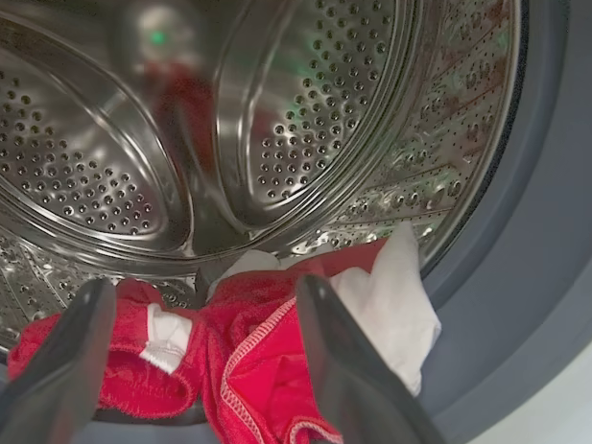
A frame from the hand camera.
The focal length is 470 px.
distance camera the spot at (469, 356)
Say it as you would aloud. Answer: seven inches
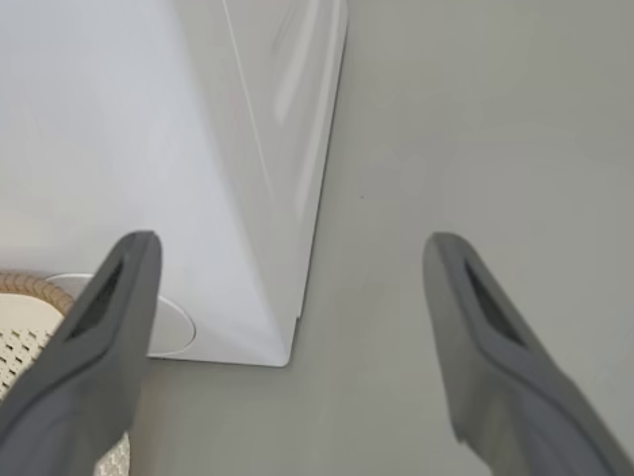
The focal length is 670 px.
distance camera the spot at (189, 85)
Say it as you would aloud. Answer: ten inches
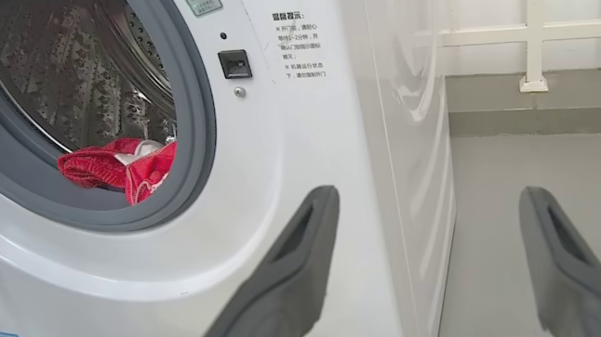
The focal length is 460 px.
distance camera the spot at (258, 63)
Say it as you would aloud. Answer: thirteen inches
